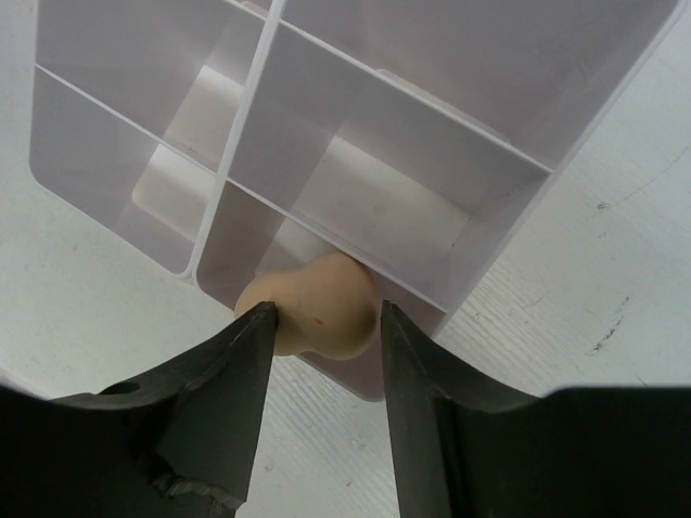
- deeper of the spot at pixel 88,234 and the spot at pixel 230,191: spot at pixel 88,234
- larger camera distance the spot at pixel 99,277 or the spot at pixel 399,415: spot at pixel 99,277
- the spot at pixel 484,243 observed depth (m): 0.152
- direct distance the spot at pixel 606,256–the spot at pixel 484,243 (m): 0.112
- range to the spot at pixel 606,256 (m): 0.221
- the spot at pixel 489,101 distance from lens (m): 0.204
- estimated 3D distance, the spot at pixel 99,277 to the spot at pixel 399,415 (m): 0.233
